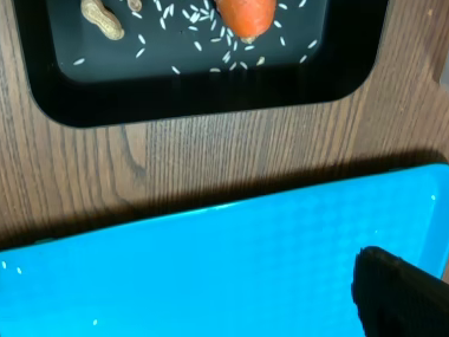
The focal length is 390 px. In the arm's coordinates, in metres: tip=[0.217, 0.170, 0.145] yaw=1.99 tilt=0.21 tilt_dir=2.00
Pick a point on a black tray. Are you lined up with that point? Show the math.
Black tray: at (132, 94)
Going straight down, the gripper lands at: (118, 72)
Offset right in the image ≈ 0.007 m
Offset up in the image ≈ -0.011 m
Image right, in the arm's axes = (cos(yaw), sin(yaw)) = (cos(1.99), sin(1.99)) = (-0.407, 0.913)
Image up, in the arm's axes = (-sin(yaw), cos(yaw)) = (-0.913, -0.407)
Move = offset right × image right + offset up × image up = 0.007 × (-0.407, 0.913) + (-0.011) × (-0.913, -0.407) = (0.007, 0.011) m
Target = tip + move = (0.217, 0.170) + (0.007, 0.011) = (0.224, 0.181) m
Distance to move = √(0.007² + 0.011²) = 0.013 m
Lined up (within 0.02 m)? 0.013 < 0.02, so yes
